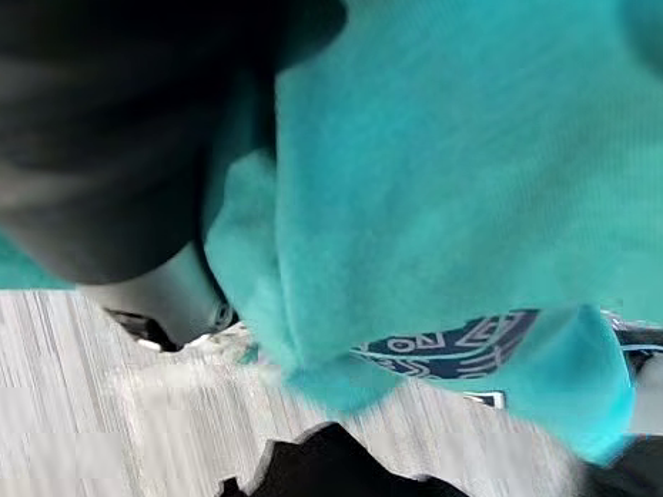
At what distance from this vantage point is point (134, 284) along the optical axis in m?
0.07

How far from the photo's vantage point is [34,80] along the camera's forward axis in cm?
4.3

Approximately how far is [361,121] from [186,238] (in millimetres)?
34

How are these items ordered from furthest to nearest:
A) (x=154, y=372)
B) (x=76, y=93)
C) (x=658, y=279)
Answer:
(x=154, y=372) → (x=658, y=279) → (x=76, y=93)

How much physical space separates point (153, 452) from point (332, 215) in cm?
101.1

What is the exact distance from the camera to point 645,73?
0.175 ft

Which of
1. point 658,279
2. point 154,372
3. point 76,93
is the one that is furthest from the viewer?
point 154,372

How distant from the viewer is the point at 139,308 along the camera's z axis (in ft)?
0.25

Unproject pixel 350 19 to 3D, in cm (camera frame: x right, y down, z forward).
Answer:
(0.2, -2.9, 5.4)

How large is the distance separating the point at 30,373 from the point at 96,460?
33.4 cm

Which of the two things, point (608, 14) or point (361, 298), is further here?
point (361, 298)

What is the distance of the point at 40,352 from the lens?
42.54 inches

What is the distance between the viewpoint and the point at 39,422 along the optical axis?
1112 mm

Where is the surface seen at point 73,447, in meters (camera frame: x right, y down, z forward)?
(-0.651, 0.505, 1.037)

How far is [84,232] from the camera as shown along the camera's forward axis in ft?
0.19

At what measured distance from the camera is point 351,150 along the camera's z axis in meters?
0.06

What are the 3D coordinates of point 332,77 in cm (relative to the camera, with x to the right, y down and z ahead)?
(0.0, -2.3, 5.7)

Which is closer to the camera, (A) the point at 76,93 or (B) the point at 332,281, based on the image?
(A) the point at 76,93

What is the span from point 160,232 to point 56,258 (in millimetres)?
17

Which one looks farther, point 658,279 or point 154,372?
point 154,372

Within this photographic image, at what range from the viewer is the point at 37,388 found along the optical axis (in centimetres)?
110.4
